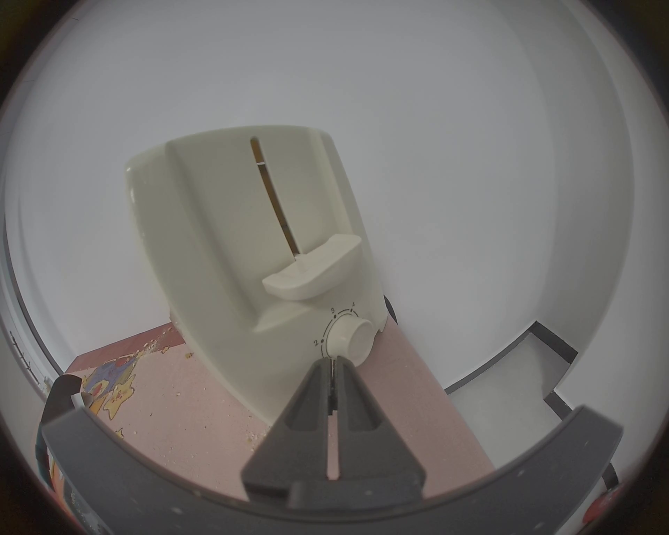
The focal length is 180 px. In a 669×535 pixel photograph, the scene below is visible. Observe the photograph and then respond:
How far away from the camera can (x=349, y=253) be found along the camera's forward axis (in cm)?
8.9

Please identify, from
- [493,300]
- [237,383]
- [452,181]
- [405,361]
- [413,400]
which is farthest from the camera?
[493,300]

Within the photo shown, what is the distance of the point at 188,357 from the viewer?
0.181 m

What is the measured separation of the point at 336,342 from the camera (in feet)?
0.319

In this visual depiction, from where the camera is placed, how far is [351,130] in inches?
9.42

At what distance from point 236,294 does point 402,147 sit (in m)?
0.323

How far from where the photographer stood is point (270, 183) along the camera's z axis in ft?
0.262

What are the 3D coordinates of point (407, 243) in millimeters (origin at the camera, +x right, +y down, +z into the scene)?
(133, -42, 314)

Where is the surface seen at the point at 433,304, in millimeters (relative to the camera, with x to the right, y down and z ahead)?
(224, 85, 373)

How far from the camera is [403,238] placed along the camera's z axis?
310 mm

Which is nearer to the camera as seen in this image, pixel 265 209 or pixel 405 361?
pixel 265 209

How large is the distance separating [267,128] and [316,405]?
123 millimetres

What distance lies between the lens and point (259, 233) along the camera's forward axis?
0.244ft

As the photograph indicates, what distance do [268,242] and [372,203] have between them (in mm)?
243

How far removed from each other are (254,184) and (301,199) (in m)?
0.026

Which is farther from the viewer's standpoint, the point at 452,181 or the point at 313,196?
the point at 452,181

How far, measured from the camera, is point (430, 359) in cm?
44.2

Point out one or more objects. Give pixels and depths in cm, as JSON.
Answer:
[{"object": "dial", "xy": [350, 339], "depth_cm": 9.6}, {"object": "lever", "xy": [314, 268], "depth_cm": 7.8}]
